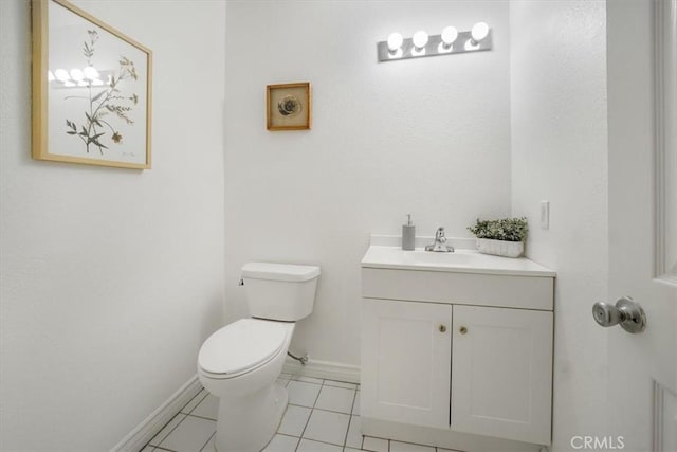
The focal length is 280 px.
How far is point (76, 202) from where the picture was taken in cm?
98

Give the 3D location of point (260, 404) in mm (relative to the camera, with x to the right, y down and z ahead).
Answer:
(-349, 802, 1235)

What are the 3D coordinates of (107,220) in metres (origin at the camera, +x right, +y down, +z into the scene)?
(-0.91, -0.02, 1.09)

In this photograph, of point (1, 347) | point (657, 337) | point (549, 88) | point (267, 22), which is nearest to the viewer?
point (657, 337)

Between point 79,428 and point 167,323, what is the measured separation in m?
0.46

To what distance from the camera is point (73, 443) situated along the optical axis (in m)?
0.97

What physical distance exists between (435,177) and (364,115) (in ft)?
1.79

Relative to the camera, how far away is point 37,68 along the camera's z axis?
0.84 metres

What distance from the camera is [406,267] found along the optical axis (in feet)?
3.87

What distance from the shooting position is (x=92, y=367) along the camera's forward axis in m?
1.04

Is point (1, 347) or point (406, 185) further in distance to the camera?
point (406, 185)

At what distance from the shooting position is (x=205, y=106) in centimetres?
162

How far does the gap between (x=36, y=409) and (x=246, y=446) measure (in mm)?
741

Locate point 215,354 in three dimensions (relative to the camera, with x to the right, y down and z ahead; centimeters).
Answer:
(-51, 53, 115)

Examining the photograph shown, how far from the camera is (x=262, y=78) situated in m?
1.75

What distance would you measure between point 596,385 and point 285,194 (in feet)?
5.18

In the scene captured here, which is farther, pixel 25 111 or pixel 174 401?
pixel 174 401

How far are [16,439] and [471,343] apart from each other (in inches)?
61.3

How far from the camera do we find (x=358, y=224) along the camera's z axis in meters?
1.64

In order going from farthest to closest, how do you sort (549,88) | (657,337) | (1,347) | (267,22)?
(267,22)
(549,88)
(1,347)
(657,337)

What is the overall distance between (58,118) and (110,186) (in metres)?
0.28

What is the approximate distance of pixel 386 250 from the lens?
1.52 metres
